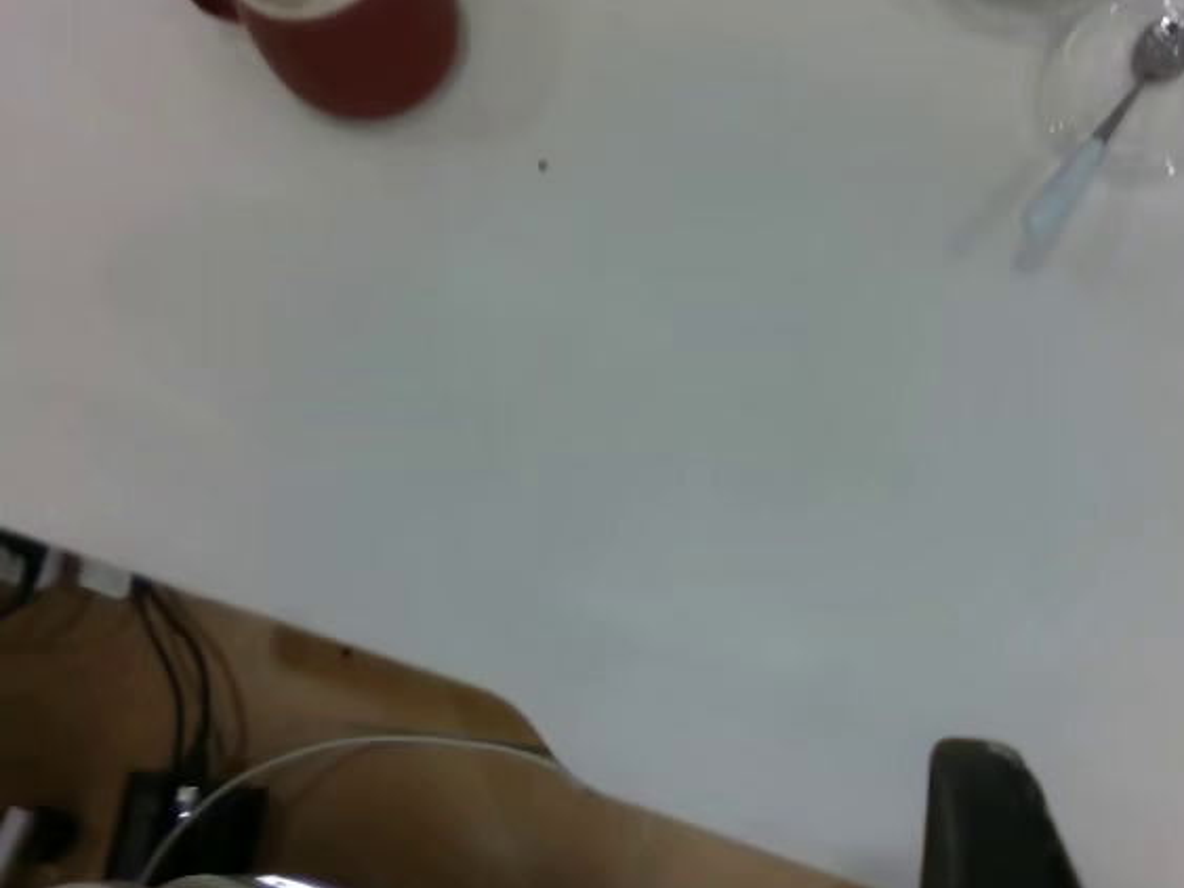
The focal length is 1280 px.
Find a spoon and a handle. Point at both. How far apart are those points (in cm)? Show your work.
Spoon: pixel (1166, 47), depth ≈ 57.0 cm
Handle: pixel (1048, 211), depth ≈ 55.9 cm
Difference in the image plane ≈ 9.2 cm
Depth difference = 57.0 - 55.9 = 1.1 cm
Straight-line distance = sqrt(difference in the image plane^2 + depth difference^2) = sqrt(9.2^2 + 1.1^2) = 9.3 cm
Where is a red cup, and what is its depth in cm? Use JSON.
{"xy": [358, 38], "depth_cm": 54.9}
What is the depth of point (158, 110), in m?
0.610
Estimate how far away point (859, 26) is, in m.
0.589
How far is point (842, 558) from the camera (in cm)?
53.4
